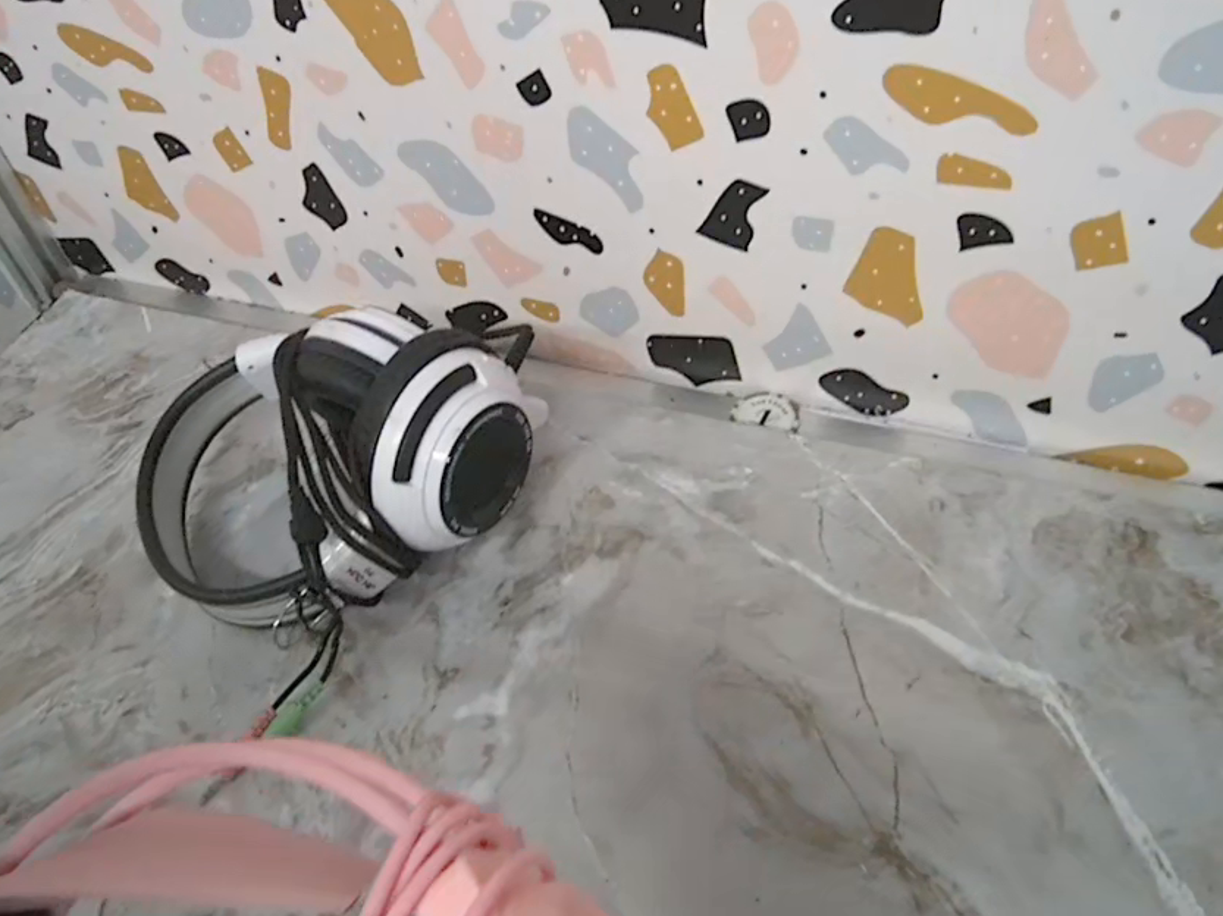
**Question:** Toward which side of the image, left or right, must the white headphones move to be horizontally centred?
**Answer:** right

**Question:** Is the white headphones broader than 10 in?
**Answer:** no

